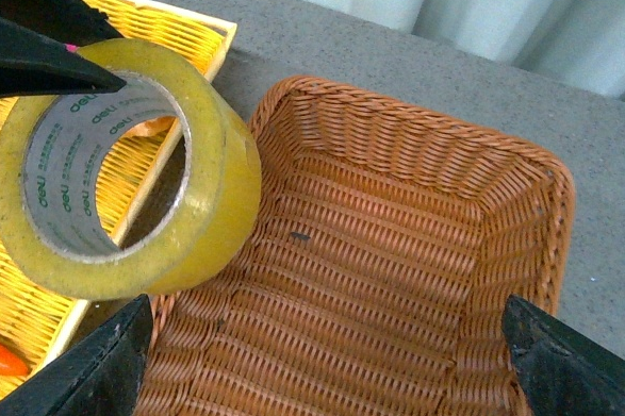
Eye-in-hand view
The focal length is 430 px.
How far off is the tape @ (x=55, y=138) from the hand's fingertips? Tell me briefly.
About 0.159 m from the tape.

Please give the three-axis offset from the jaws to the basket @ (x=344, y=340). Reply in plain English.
Should be 0.035 m to the right, 0.169 m down and 0.146 m forward.

